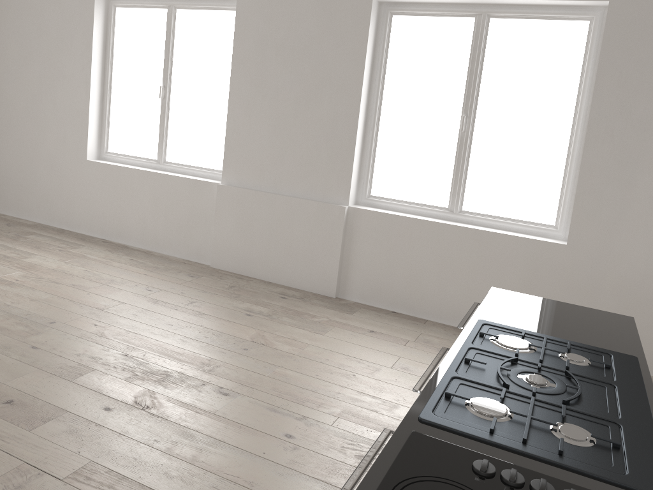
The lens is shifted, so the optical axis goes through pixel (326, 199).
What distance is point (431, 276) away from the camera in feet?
15.4

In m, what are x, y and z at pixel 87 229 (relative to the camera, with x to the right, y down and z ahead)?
(-2.66, 0.33, 6.27)

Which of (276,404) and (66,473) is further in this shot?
(276,404)

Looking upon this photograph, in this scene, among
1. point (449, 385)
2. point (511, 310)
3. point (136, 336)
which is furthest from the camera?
point (136, 336)

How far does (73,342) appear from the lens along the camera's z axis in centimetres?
353

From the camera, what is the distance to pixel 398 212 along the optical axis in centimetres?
488

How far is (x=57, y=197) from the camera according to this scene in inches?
253

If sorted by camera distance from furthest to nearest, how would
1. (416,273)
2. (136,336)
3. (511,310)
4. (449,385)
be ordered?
(416,273)
(136,336)
(511,310)
(449,385)

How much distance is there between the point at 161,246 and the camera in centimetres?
585

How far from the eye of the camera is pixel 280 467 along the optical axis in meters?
2.51

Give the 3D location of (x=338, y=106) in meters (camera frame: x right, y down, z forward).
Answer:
(0.10, -0.81, 4.90)

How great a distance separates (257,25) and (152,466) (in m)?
3.88

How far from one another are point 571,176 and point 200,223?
3.42 m

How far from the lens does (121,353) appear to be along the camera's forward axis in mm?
3455

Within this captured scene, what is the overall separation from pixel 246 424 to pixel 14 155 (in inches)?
209

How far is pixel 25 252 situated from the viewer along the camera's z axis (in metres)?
5.34

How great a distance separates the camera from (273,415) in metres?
2.95

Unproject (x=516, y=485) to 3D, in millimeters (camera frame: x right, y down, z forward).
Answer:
(367, 551, 1090)

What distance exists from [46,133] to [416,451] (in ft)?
20.9

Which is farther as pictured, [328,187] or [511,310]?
[328,187]

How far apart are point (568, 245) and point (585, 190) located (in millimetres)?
426

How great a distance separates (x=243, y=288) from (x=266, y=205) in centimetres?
78

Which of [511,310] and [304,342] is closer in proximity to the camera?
[511,310]
